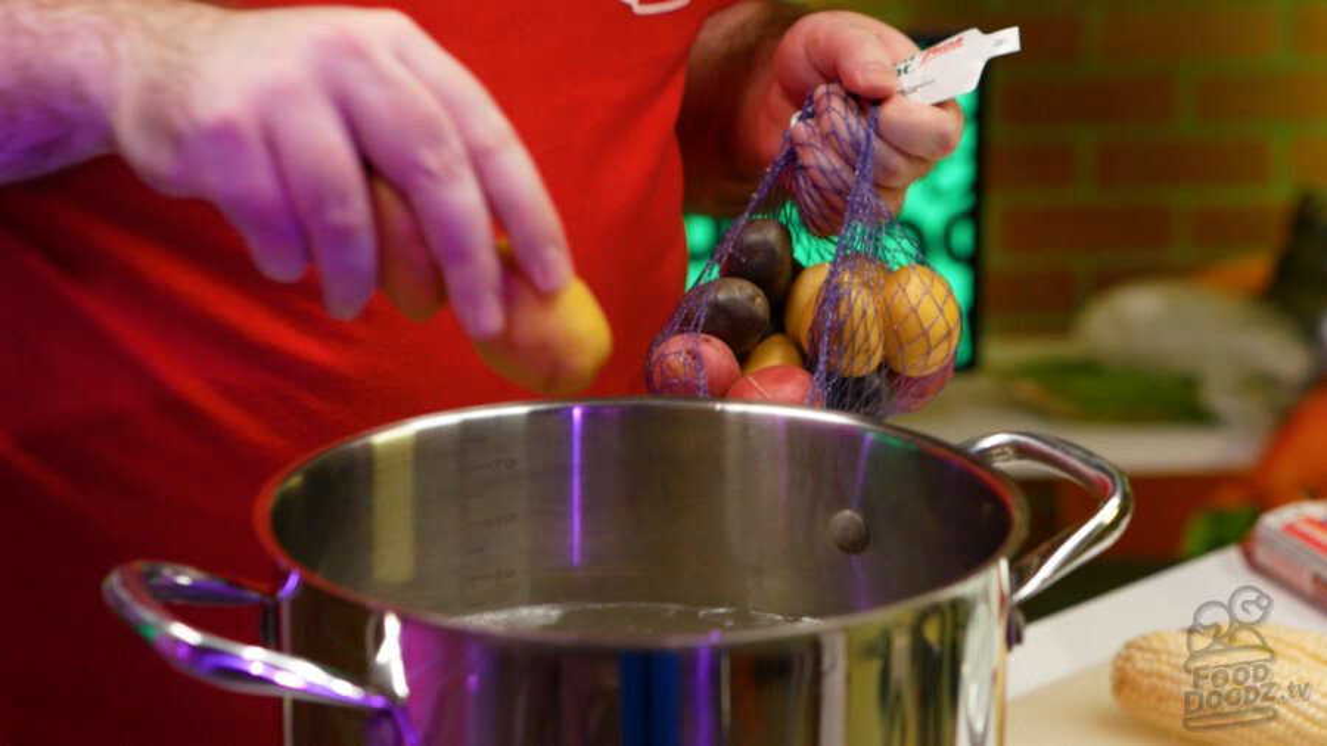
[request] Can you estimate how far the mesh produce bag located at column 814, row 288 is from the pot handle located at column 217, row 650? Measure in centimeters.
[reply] about 48.7 cm
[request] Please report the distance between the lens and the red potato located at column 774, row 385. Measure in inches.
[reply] about 46.7 in
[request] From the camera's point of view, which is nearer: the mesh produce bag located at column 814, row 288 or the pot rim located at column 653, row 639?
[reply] the pot rim
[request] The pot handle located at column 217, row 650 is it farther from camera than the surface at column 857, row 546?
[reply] no
